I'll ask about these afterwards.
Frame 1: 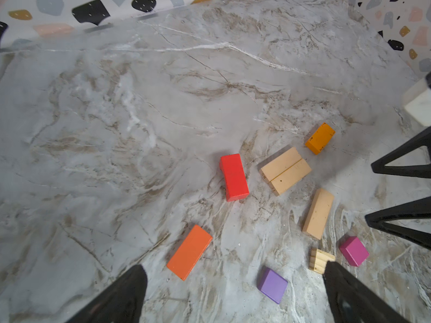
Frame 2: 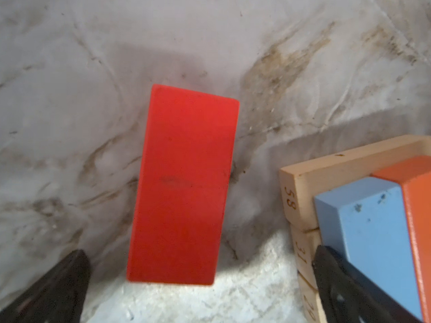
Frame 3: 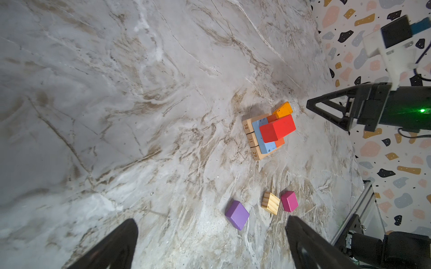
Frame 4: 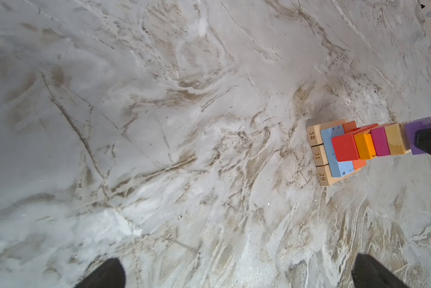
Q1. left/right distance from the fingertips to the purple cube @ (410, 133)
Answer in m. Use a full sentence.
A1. The side offset from the fingertips to the purple cube @ (410, 133) works out to 0.170 meters to the right.

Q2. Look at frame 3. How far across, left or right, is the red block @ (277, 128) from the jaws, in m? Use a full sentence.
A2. The lateral move that lines the hand up with the red block @ (277, 128) is 0.111 meters to the right.

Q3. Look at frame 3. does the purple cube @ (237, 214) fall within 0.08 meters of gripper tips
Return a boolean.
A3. False

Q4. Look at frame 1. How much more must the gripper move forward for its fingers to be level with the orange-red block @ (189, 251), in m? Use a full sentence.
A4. The approach depth from the fingertips to the orange-red block @ (189, 251) is about 0.111 meters.

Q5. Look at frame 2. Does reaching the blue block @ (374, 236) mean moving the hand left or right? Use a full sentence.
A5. To center on the blue block @ (374, 236), the arm must translate right.

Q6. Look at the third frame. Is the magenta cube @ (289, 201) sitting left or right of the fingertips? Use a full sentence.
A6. The lateral correction needed for the magenta cube @ (289, 201) is to the right.

